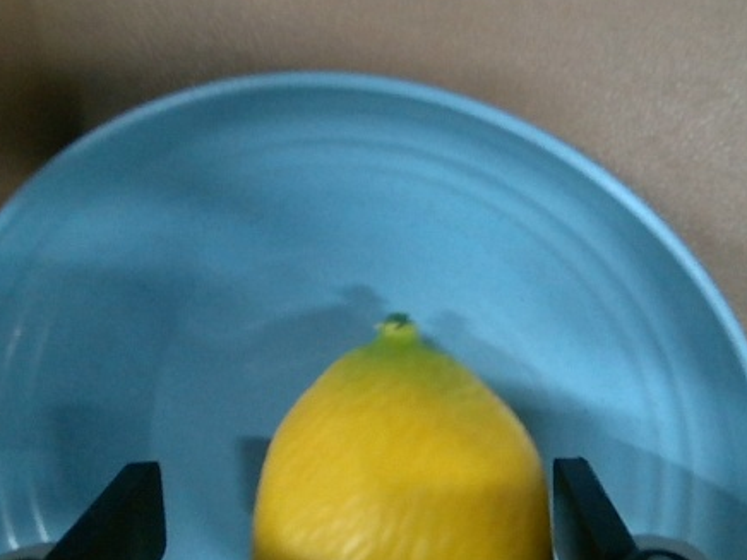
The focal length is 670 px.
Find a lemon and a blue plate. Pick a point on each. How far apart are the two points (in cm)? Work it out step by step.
Lemon: at (401, 506), depth: about 12.1 cm
Blue plate: at (146, 309), depth: about 17.2 cm
Difference across the image: about 7.3 cm
Depth difference = 17.2 - 12.1 = 5.1 cm
Straight-line distance = sqrt(difference across the image^2 + depth difference^2) = sqrt(7.3^2 + 5.1^2) = 8.9 cm
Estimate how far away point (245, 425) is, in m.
0.180
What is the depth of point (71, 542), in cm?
11.5
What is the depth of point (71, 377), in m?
0.173
